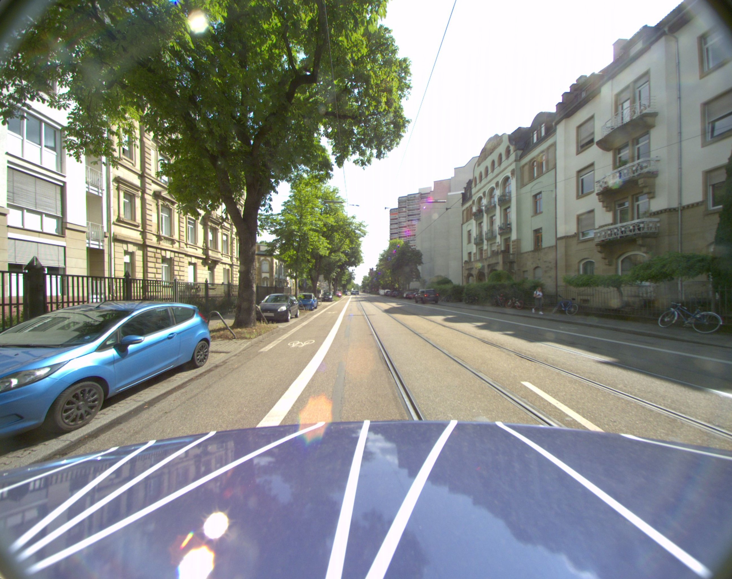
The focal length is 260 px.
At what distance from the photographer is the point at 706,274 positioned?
391 inches

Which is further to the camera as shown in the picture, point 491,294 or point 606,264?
point 491,294

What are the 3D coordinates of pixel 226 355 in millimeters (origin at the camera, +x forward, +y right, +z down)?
(7044, -3852, 1727)

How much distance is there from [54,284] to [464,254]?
42.6 m

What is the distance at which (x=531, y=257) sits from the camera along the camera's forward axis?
1021 inches

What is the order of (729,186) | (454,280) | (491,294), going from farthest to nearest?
1. (454,280)
2. (491,294)
3. (729,186)

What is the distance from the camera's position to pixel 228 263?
2871 centimetres

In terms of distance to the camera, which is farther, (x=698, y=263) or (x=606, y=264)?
(x=606, y=264)

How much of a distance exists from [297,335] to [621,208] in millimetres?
22586

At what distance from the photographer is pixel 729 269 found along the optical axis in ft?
27.3

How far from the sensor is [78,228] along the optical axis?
1314 centimetres

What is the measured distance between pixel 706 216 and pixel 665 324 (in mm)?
8582

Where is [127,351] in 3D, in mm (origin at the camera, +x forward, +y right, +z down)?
(3671, -3425, 838)

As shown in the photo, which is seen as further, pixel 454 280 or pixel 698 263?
pixel 454 280

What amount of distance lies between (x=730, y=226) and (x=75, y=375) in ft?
54.0

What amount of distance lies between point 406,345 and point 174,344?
18.4 ft

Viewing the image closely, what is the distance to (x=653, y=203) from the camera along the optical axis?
14960mm

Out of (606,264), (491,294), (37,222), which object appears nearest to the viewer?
(37,222)

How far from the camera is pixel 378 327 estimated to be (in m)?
11.5

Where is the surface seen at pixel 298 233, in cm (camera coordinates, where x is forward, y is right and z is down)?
(1799, -481, -412)

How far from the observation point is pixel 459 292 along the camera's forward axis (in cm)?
3039

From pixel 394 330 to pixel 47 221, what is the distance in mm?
16923

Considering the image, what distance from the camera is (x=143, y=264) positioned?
17.3 meters
